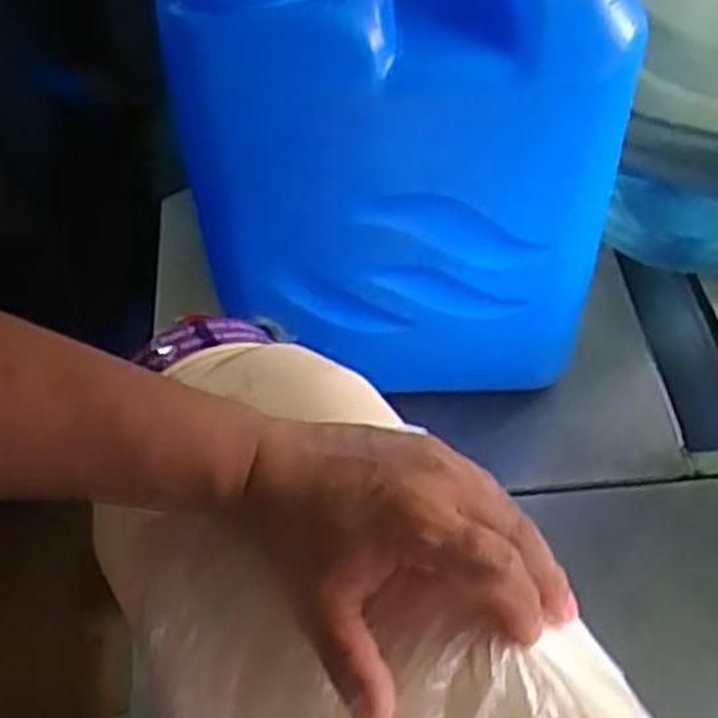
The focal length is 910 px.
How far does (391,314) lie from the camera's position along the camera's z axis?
2.568ft

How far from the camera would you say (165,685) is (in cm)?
42.1

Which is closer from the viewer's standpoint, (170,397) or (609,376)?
(170,397)

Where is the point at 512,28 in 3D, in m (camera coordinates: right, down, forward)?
(0.103, -0.221, 0.621)

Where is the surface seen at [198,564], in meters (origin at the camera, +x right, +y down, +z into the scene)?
(-0.074, 0.095, 0.417)

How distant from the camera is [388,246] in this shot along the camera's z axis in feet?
2.381

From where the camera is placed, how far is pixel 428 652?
377mm

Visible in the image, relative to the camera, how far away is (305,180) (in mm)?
690

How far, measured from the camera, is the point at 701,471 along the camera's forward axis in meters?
0.853

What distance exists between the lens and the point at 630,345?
0.996m

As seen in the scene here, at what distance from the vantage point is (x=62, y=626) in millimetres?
1400

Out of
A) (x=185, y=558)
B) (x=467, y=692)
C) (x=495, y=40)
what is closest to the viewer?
(x=467, y=692)

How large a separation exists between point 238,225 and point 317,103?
12.7 centimetres

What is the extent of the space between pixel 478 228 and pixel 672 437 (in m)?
0.310

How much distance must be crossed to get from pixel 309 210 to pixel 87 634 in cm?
96.2

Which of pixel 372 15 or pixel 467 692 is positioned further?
pixel 372 15

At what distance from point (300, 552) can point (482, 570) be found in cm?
7.6

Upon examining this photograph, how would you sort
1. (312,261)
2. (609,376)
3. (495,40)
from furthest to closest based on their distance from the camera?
(609,376)
(312,261)
(495,40)

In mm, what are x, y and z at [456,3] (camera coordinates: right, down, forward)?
(70, -257, 672)

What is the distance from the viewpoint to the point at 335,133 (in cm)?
66.3

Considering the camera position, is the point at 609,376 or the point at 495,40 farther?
the point at 609,376

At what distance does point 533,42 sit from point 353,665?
0.437 metres

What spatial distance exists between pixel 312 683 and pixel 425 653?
4.9 cm
